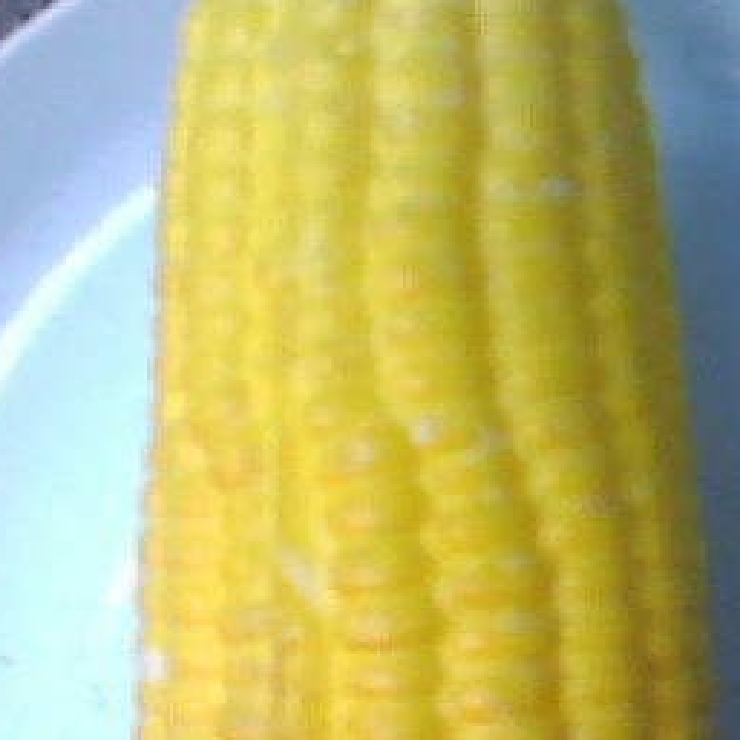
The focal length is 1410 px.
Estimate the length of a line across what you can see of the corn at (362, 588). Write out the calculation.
True size ≈ 4.7 cm
Endpoints: (141, 595), (699, 579)
Size in the image = √((699 - 141)² + (595 - 579)²) = 558 px
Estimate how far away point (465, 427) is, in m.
0.108
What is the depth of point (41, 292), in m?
0.164
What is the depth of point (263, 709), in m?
0.109
